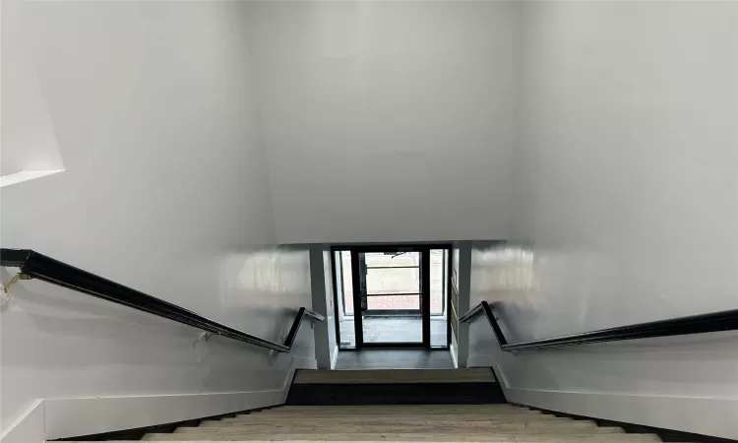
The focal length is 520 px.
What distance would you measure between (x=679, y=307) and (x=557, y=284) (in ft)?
4.37

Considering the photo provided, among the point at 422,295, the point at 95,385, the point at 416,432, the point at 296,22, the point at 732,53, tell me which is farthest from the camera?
the point at 422,295

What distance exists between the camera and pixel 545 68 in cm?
328

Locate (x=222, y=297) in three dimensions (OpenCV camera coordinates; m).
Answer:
(-0.87, 0.45, 3.07)

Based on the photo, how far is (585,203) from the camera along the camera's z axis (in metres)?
2.59

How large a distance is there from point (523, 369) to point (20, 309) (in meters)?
3.65

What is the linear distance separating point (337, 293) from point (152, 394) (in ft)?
22.8

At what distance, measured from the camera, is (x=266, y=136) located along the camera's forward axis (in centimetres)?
434

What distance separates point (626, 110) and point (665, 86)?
32cm

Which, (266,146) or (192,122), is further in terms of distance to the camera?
(266,146)

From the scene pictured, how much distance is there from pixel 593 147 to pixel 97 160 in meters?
2.12

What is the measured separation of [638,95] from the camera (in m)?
1.99

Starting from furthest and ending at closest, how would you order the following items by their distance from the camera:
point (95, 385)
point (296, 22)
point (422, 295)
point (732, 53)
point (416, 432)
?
point (422, 295) > point (296, 22) > point (416, 432) > point (95, 385) > point (732, 53)

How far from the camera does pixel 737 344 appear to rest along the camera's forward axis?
1.47m

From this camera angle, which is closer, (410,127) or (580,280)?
(580,280)

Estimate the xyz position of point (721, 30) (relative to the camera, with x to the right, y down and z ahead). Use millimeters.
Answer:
(998, -541, 1464)

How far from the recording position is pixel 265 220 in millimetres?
4371

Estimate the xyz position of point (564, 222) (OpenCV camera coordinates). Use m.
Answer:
(1.11, 0.01, 2.95)

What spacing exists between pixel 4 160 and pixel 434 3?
319 centimetres

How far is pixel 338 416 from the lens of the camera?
3.22m

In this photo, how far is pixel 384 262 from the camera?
347 inches

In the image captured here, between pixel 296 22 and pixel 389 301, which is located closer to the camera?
pixel 296 22

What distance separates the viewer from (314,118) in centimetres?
426
